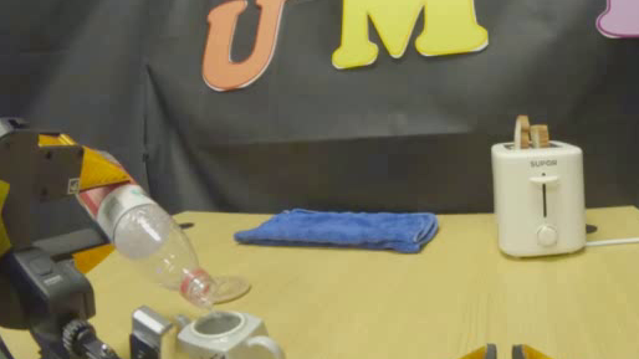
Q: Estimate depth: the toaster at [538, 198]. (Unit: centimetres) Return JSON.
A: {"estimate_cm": 48.8}
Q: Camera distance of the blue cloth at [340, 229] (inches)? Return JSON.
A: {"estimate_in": 28.9}
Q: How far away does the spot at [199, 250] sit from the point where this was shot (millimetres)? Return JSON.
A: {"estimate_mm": 813}
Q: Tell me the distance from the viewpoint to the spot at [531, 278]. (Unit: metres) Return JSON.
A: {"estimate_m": 0.433}
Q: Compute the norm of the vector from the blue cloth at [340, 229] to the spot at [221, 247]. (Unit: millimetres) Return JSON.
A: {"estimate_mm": 259}
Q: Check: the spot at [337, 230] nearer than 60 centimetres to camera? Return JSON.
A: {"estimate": false}
